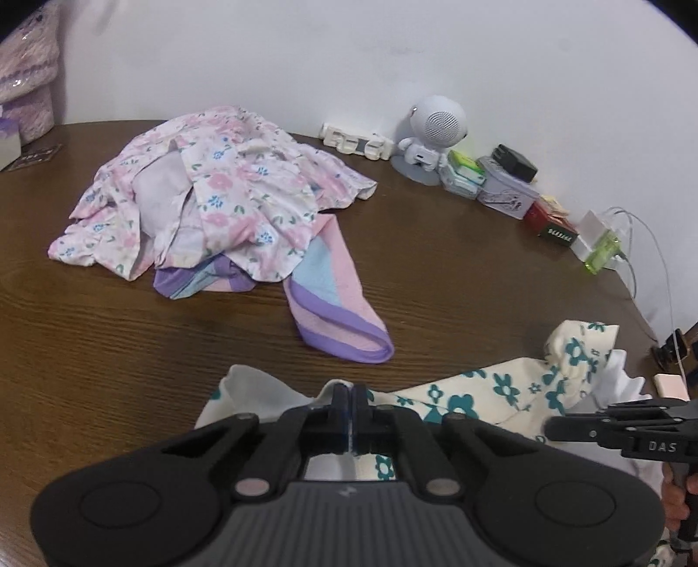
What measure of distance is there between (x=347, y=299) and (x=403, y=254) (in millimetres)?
113

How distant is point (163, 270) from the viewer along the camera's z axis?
19.8cm

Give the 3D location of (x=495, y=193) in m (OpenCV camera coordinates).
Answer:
(0.232, -0.191, 0.453)

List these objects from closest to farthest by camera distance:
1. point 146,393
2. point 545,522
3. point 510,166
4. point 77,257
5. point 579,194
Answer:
point 545,522
point 146,393
point 77,257
point 510,166
point 579,194

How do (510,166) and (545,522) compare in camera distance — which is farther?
(510,166)

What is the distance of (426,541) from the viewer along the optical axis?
1.71 inches

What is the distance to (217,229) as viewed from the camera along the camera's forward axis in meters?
0.185

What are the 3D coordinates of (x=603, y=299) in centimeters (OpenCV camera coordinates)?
(44.0, -2.5, 43.5)

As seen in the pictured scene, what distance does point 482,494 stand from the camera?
0.178 ft

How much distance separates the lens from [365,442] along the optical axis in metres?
0.102

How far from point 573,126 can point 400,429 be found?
63.1cm

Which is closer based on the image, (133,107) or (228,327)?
(228,327)

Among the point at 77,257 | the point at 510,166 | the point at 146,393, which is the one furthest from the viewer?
the point at 510,166

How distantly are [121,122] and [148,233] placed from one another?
1.177 ft

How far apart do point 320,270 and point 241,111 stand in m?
0.267

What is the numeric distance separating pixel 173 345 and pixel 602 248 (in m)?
0.664

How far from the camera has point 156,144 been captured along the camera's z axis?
0.228m

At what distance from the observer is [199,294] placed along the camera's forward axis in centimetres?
21.2

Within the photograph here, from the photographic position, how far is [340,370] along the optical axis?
0.689 ft

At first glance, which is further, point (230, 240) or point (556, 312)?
point (556, 312)

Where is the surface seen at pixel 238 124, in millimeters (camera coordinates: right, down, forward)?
(-105, -181, 259)

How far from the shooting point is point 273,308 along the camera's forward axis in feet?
0.737

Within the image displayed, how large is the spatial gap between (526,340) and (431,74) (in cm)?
39.6
